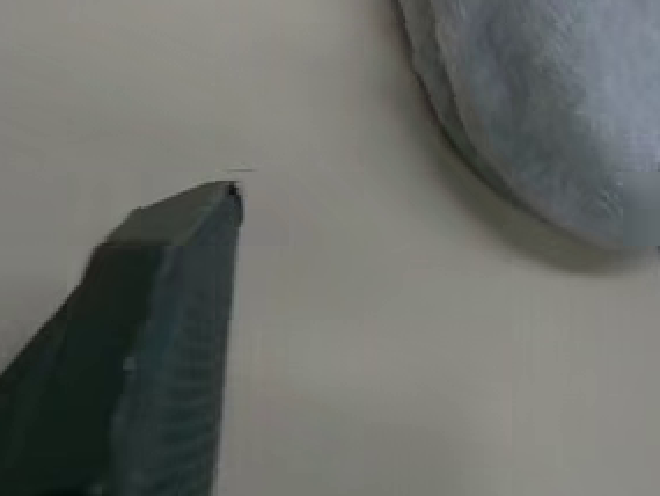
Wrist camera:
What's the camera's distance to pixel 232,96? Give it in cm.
roughly 11.9 centimeters
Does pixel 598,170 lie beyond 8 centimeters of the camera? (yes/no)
yes
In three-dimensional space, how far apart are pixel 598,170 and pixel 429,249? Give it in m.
roughly 0.027 meters
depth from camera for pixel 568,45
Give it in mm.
roughly 126 millimeters
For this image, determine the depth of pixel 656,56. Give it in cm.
roughly 14.4 centimeters
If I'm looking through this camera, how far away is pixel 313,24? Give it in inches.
roughly 5.0 inches
